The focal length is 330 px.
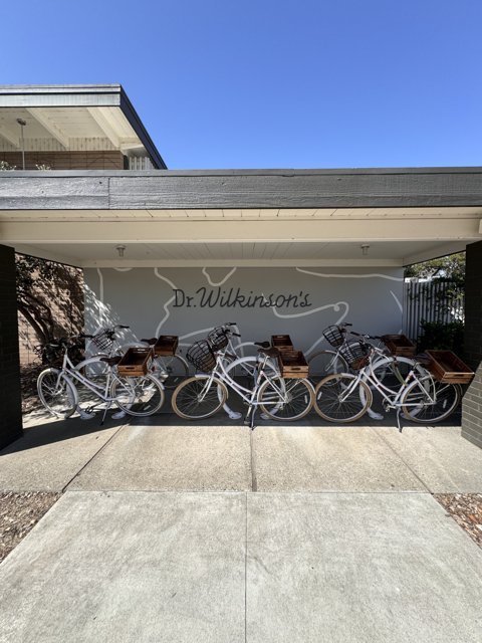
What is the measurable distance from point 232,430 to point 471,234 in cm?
340

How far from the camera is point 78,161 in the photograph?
25.1 ft

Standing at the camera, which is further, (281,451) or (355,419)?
(355,419)

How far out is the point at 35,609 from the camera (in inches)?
69.5

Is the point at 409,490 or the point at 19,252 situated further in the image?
the point at 19,252

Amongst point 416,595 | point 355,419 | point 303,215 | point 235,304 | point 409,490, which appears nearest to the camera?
point 416,595

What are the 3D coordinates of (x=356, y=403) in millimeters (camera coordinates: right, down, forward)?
(1667, 1176, 4773)

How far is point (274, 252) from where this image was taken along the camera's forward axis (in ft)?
18.0

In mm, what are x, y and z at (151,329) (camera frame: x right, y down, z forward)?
(-1800, 151, 6652)

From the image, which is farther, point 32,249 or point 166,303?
point 166,303

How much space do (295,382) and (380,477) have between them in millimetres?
1736

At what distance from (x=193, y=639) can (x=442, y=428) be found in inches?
142

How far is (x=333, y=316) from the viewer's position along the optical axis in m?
6.60

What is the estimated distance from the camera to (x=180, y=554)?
2.12m

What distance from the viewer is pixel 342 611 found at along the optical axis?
1733 millimetres

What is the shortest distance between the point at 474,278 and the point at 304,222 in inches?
78.5

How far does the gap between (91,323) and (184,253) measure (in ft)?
8.59

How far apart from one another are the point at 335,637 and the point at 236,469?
1.60 m

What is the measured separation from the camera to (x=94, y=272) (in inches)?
260

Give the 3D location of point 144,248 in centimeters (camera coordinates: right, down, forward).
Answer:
(-145, -109, 498)

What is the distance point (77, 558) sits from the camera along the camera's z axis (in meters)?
2.09

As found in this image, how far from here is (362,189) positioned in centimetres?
283

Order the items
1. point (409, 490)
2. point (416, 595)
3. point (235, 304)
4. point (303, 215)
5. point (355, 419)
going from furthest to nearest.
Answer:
1. point (235, 304)
2. point (355, 419)
3. point (303, 215)
4. point (409, 490)
5. point (416, 595)
